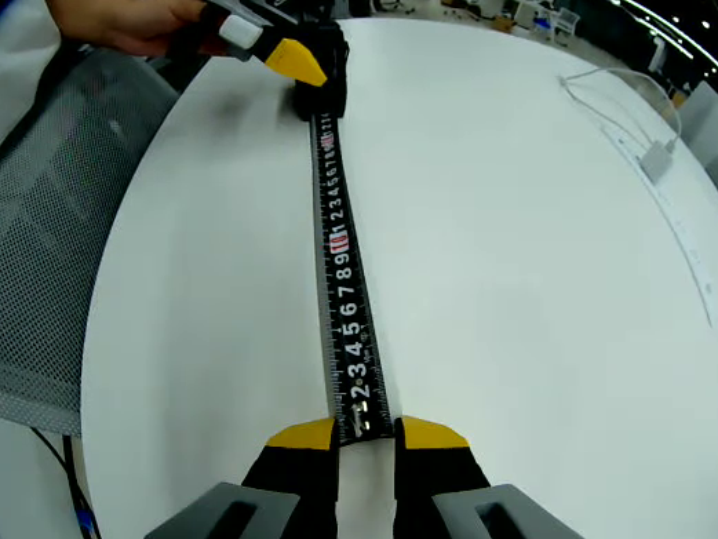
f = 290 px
The z-distance from the camera to the blade seen at 342,281 is 150 mm.
The case seen at 331,94 has a depth from the camera of 217 mm.
The Euclidean distance from the case seen at 331,94 to the spot at pixel 604,367 measures 289 mm.
